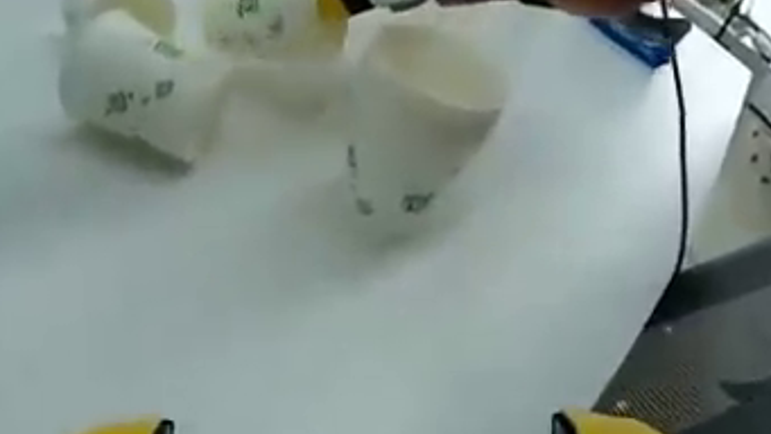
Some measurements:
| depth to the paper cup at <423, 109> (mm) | 196 |
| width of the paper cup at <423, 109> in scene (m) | 0.06 |
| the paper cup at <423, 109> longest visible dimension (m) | 0.11 |
